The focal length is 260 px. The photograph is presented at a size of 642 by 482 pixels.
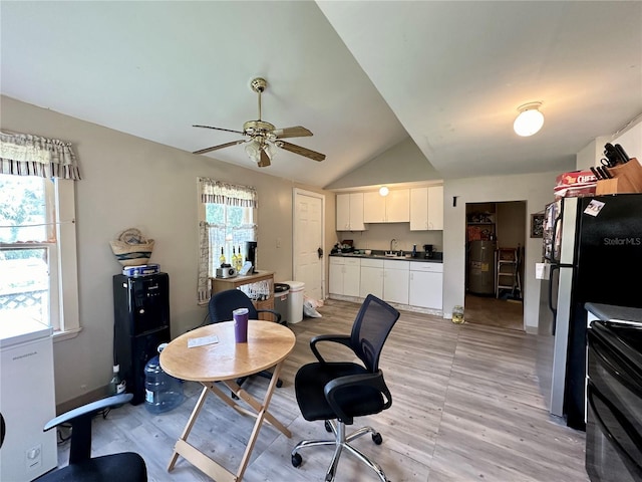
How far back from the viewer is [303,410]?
55.7 inches

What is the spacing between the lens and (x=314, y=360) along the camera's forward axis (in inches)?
114

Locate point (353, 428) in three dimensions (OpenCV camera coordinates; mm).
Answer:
(245, 1406, 1935)

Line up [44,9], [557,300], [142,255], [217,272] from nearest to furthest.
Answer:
1. [44,9]
2. [557,300]
3. [142,255]
4. [217,272]

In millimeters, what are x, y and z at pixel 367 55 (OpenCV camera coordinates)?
(271, -1075, 1495)

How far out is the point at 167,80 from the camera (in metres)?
2.04

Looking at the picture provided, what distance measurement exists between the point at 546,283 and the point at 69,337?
4.04 metres

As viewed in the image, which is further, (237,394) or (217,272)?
(217,272)

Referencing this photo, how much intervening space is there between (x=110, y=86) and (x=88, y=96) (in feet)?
0.65

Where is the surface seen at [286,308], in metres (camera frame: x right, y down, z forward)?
(-0.55, 1.08, 4.11)

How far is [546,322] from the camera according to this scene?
229 centimetres

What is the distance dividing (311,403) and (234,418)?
98 cm

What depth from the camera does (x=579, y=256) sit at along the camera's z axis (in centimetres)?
184

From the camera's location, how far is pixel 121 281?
2.24 m

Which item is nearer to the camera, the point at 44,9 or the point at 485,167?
the point at 44,9

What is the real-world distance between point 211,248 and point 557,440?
362 cm

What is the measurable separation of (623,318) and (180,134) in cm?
368

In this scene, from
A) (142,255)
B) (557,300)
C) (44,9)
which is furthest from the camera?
(142,255)

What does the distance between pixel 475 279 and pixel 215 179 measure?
5717mm

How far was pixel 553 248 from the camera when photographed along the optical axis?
2141mm

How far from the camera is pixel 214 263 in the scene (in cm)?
333

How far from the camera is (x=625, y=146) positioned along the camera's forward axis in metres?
2.22

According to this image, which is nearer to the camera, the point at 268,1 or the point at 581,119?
the point at 268,1
